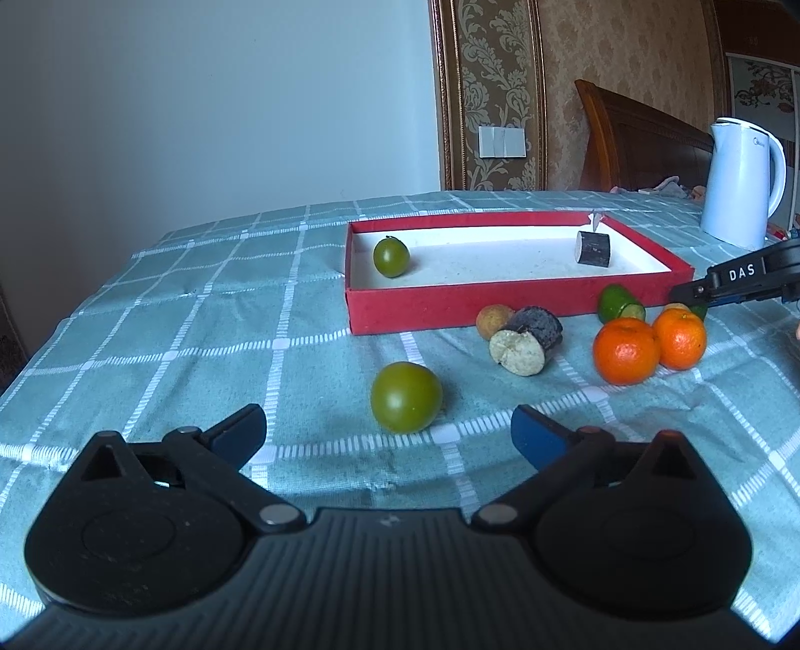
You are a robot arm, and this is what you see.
1. For a two-finger grasp, how wide is the small green fruit seen at x=391, y=256?
36 mm
2. Estimate the camera's range to the red tray seen at x=450, y=305.
245 mm
3. Order the green cut fruit seen at x=619, y=304 and the teal checked tablecloth seen at x=199, y=320 by distance to the camera: which is closest?
the green cut fruit
